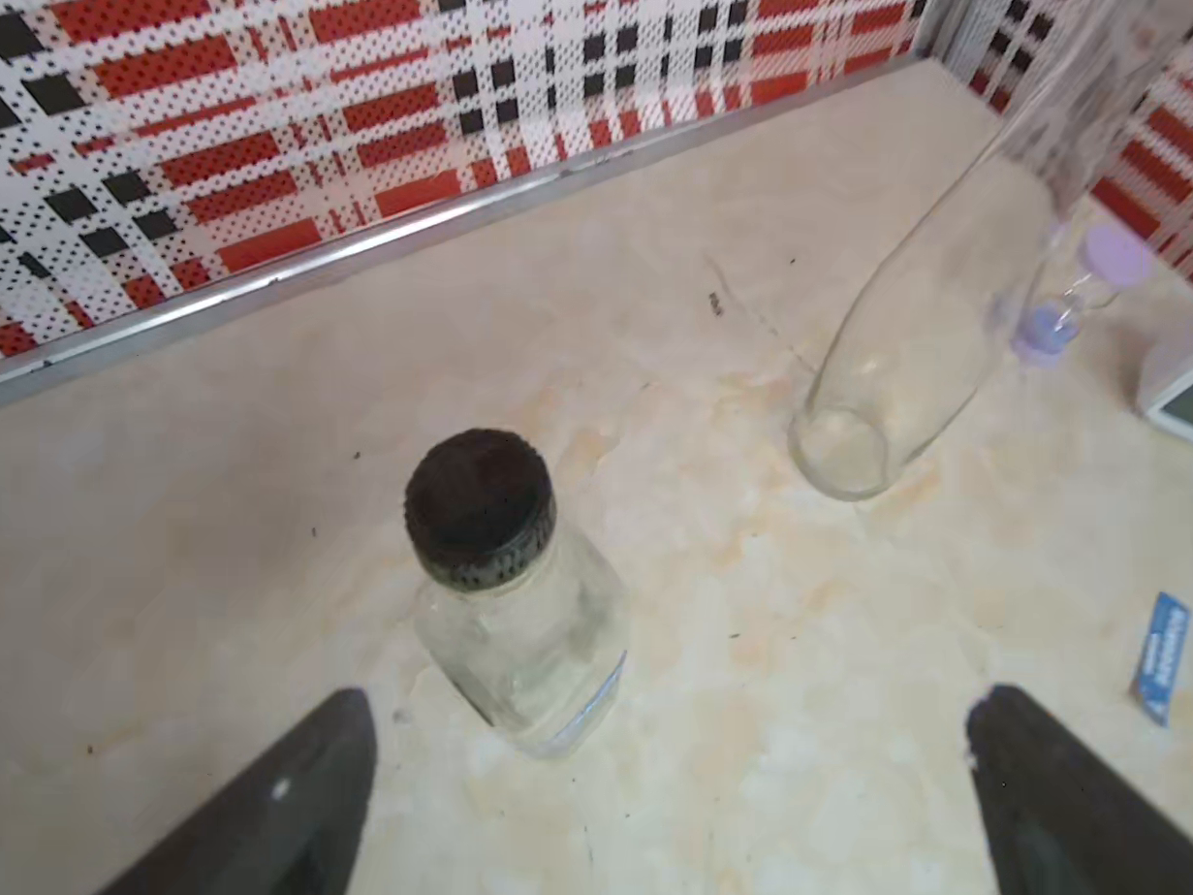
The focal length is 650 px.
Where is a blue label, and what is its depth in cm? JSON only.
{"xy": [1156, 675], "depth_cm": 38.9}
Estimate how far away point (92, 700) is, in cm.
32.9
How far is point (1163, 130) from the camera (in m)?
0.58
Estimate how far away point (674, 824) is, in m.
0.33
